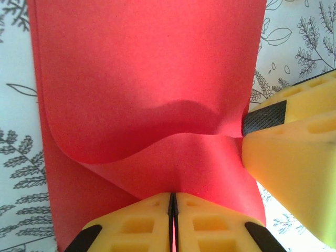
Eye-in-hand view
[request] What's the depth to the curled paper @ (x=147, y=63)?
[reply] 76 mm
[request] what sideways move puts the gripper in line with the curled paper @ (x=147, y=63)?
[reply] left 10 mm
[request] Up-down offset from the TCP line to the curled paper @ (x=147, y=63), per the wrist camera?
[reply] up 60 mm
